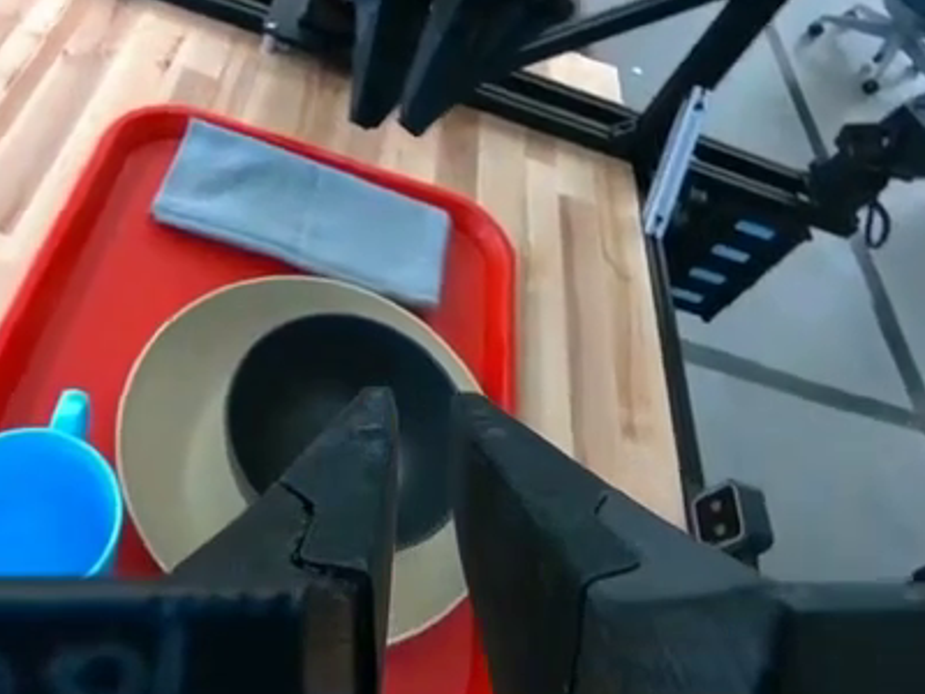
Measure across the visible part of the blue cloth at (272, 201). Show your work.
Physical size ≈ 23.6 cm
Edges: (173, 168), (442, 258)
Size in the image = √((442 − 173)² + (258 − 168)²) = 284 px
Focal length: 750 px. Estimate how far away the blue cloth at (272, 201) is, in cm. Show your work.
Depth = focal length × physical size / size in the image = 750 × 23.6 / 284 = 62.3 cm
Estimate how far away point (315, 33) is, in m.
0.759
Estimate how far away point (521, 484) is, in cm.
7.6
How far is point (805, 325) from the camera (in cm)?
227.7
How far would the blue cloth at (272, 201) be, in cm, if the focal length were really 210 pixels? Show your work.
Depth = focal length × physical size / size in the image = 210 × 23.6 / 284 = 17.5 cm
